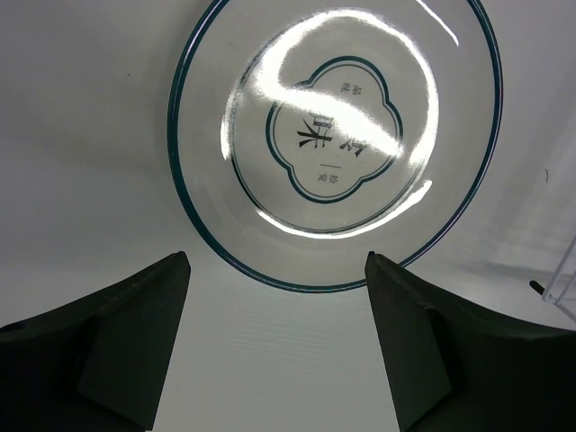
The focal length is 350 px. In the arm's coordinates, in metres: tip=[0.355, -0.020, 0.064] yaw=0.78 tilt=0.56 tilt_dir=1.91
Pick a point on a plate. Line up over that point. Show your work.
Plate: pixel (333, 126)
Going straight down, the gripper lands at: (253, 216)
Error right in the picture ≈ 0.044 m
Error up in the picture ≈ 0.048 m
Picture right, in the arm's axes = (cos(yaw), sin(yaw)) = (cos(0.78), sin(0.78)) = (0.711, 0.703)
Picture up, in the arm's axes = (-sin(yaw), cos(yaw)) = (-0.703, 0.711)
Move = error right * picture right + error up * picture up = 0.044 * (0.711, 0.703) + 0.048 * (-0.703, 0.711) = (-0.002, 0.065) m
New position = tip + move = (0.355, -0.020) + (-0.002, 0.065) = (0.353, 0.045) m
Distance to move = sqrt((-0.002)^2 + 0.065^2) = 0.065 m
Lined up before moving (within 0.02 m)? 0.065 >= 0.02, so no
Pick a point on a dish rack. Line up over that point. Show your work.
Dish rack: pixel (554, 288)
Going straight down, the gripper lands at: (253, 216)
Error right in the picture ≈ 0.248 m
Error up in the picture ≈ -0.092 m
Picture right, in the arm's axes = (cos(yaw), sin(yaw)) = (cos(0.78), sin(0.78)) = (0.711, 0.703)
Picture up, in the arm's axes = (-sin(yaw), cos(yaw)) = (-0.703, 0.711)
Move = error right * picture right + error up * picture up = 0.248 * (0.711, 0.703) + (-0.092) * (-0.703, 0.711) = (0.241, 0.109) m
New position = tip + move = (0.355, -0.020) + (0.241, 0.109) = (0.596, 0.089) m
Distance to move = sqrt(0.241^2 + 0.109^2) = 0.265 m
Lined up before moving (within 0.02 m)? 0.265 >= 0.02, so no
